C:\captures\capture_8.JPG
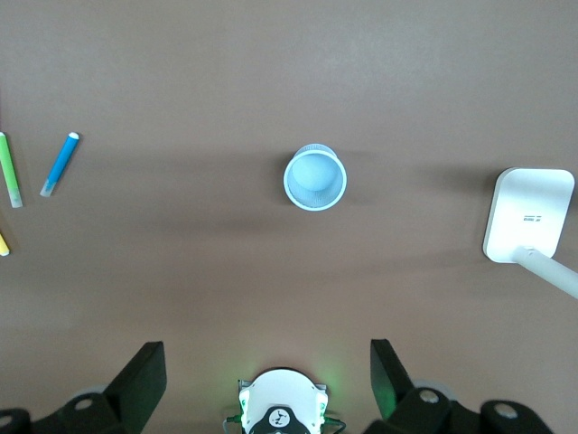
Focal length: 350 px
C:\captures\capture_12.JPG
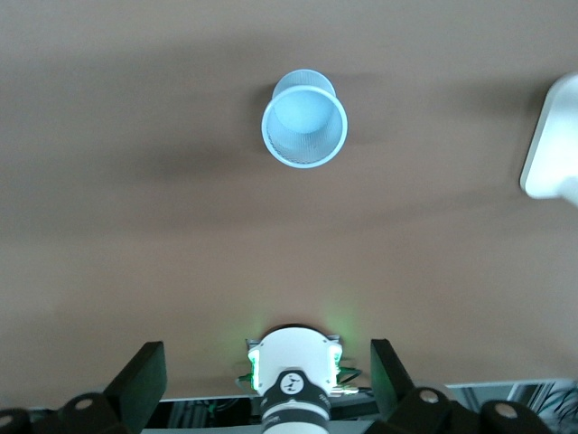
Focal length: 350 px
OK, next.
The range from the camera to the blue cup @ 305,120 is 0.454 m.
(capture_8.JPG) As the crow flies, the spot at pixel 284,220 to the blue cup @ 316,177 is 0.097 m.
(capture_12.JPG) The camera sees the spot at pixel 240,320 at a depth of 0.674 m.
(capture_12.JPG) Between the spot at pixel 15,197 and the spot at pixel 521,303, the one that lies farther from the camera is the spot at pixel 521,303.
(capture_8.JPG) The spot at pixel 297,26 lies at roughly 0.527 m from the camera.
